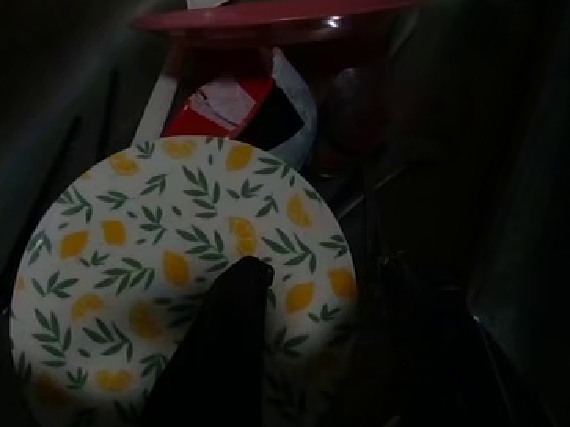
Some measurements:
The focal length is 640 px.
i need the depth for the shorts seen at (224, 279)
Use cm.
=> I don't see the shorts anywhere in the frame.
Does this frame include the lemon-patterned plate? Reply YES or NO.
=> YES.
